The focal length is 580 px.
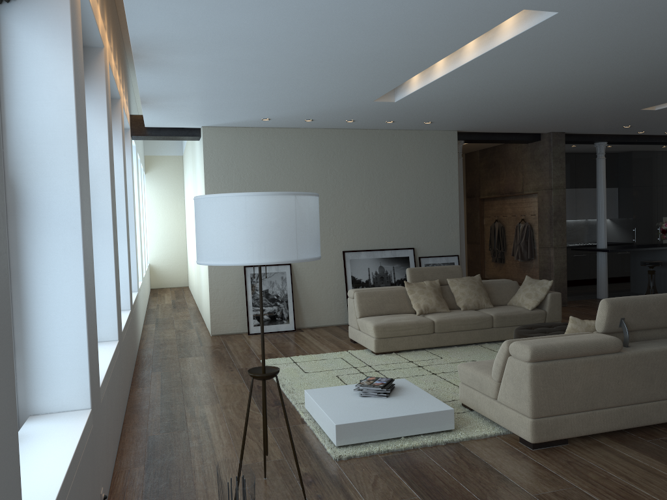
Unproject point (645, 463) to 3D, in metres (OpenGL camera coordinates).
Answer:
(1.94, -1.33, -3.59)

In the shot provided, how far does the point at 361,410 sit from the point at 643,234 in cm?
1147

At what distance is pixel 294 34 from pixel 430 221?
5328 mm

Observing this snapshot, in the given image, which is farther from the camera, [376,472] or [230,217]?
[376,472]

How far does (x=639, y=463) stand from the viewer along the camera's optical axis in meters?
3.59

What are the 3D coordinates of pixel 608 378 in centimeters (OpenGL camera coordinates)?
(190, -89, -399)

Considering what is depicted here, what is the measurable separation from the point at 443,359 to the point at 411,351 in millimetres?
503

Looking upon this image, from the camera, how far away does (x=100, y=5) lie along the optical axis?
4360mm

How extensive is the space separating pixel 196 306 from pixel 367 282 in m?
4.21

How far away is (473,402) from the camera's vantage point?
4549 millimetres

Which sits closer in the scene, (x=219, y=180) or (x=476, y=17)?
(x=476, y=17)

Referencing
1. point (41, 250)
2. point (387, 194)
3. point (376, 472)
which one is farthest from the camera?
point (387, 194)

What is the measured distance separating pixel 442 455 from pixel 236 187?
216 inches

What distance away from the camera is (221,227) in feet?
9.69

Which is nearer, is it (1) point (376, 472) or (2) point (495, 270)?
(1) point (376, 472)

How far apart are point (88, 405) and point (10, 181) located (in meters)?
1.15

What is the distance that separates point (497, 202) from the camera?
11.7 meters

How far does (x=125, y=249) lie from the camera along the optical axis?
20.9 feet

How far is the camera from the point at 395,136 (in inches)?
355

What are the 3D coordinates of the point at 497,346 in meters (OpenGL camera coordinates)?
(1.96, -1.16, -6.92)

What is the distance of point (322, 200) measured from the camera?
8.71 metres

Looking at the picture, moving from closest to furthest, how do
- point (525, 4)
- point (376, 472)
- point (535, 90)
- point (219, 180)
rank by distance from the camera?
1. point (376, 472)
2. point (525, 4)
3. point (535, 90)
4. point (219, 180)

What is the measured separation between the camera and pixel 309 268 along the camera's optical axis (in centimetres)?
869
